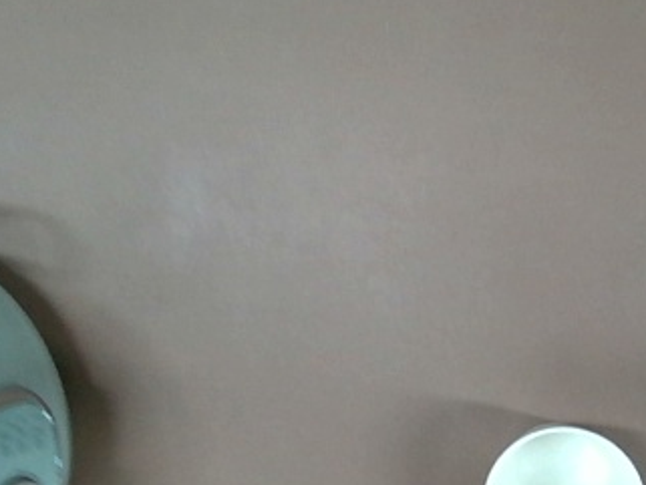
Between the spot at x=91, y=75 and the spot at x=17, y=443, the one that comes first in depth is the spot at x=17, y=443.
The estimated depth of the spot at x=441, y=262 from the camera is 17.7 inches.
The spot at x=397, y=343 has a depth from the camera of 17.8 inches.
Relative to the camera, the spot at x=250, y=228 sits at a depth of 18.8 inches.
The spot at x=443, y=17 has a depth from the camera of 18.1 inches.
